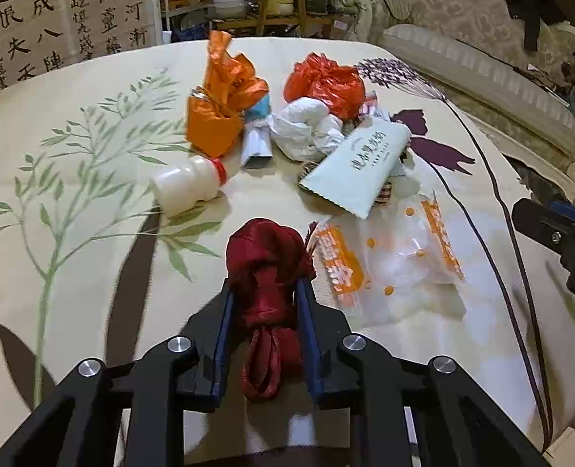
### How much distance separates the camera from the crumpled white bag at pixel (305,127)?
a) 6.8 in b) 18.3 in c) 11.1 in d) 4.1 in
a

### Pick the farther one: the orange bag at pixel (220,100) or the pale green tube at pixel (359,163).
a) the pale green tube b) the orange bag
b

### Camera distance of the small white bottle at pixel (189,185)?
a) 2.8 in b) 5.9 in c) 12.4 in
b

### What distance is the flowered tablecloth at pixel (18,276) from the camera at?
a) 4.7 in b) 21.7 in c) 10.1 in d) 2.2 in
a

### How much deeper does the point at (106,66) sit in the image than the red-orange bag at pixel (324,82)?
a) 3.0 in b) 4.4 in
b

